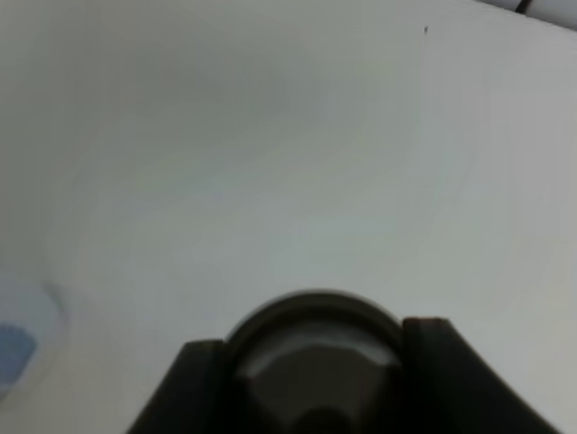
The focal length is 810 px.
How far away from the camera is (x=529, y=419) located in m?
0.088

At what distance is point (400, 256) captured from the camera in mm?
324

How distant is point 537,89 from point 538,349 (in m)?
0.106

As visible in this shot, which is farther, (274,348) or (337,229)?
(337,229)

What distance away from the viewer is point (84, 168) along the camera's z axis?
329mm

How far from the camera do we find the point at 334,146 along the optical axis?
33.1cm

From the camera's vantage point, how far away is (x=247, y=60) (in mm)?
337

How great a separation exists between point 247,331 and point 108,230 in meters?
0.215

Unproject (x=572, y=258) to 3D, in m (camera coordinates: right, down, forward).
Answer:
(0.113, 0.017, 0.325)

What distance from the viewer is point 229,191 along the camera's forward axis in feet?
1.075

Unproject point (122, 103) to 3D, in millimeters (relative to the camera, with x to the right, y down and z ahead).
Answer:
(-68, -46, 333)

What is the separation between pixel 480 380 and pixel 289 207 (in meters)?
0.232

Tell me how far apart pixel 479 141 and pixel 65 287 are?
175mm

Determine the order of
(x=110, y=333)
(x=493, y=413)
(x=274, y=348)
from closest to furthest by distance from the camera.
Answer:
(x=493, y=413) → (x=274, y=348) → (x=110, y=333)

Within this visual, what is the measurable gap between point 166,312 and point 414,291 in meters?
0.098

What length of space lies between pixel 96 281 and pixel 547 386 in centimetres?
18.0

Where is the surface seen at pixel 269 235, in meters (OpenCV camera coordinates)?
(-0.008, 0.008, 0.325)

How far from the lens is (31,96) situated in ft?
1.094

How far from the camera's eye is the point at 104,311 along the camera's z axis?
1.046 feet

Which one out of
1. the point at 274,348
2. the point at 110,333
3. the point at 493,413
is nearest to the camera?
the point at 493,413

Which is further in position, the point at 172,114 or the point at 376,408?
the point at 172,114

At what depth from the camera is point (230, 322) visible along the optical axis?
31.9 cm

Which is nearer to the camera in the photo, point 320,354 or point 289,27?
point 320,354
